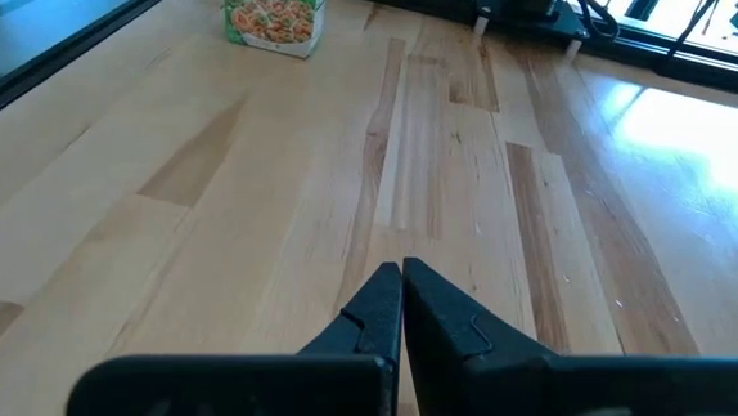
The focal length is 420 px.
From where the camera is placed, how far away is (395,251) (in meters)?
0.223

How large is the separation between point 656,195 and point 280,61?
305mm

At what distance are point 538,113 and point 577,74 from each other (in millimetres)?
120

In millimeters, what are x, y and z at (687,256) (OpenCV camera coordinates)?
(201, 31, 265)

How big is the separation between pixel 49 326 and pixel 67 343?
0.45 inches

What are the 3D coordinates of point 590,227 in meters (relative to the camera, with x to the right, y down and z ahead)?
(0.141, 0.012, 0.267)

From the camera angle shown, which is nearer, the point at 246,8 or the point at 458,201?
the point at 458,201

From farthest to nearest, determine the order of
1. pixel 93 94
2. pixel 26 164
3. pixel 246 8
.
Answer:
pixel 246 8 → pixel 93 94 → pixel 26 164

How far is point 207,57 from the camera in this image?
0.323m

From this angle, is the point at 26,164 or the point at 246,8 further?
the point at 246,8

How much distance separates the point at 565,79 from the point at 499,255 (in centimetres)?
27.0

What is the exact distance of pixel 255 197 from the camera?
9.08 inches

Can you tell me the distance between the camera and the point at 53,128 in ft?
0.781

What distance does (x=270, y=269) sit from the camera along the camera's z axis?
0.201 metres

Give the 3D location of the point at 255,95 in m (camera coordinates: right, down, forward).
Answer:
(-0.082, -0.081, 0.299)

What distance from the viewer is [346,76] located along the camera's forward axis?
340mm

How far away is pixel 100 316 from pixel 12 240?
0.200ft

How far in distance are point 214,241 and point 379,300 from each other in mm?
150

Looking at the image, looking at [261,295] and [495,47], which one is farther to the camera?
[495,47]

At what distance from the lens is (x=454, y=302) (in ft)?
0.254

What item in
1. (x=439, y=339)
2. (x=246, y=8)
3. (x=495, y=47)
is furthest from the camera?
(x=495, y=47)

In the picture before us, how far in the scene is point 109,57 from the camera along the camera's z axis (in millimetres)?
298

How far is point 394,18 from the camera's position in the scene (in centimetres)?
44.5
